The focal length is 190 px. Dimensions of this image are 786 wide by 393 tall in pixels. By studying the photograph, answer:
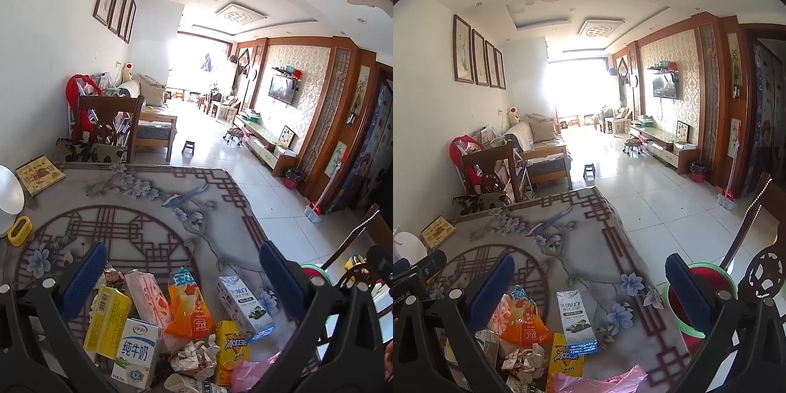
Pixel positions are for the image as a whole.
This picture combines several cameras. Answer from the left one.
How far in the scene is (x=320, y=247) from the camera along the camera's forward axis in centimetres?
162.4

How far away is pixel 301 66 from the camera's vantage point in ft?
7.09

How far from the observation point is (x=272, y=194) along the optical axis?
2.21m

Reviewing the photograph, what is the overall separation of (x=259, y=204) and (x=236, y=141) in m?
1.81

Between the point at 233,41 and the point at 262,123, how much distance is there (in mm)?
2924

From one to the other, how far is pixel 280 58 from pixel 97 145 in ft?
12.14

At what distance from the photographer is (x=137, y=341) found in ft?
0.61

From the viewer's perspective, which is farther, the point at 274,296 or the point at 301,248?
the point at 301,248

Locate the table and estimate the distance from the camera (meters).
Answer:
(137, 196), 0.543 meters

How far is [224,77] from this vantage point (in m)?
4.40

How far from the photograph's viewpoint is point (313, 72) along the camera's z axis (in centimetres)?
196.0

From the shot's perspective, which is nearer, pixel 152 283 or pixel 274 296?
pixel 152 283

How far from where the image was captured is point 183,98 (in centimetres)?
498.6

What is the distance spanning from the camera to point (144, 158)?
2.20m

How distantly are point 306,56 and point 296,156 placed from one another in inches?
68.66

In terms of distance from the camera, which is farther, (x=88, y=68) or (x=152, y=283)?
(x=88, y=68)

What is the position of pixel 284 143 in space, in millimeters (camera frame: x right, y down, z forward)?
(1485, -867, 2777)

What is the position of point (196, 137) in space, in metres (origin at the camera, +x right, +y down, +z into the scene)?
(0.011, -1.052, 3.191)
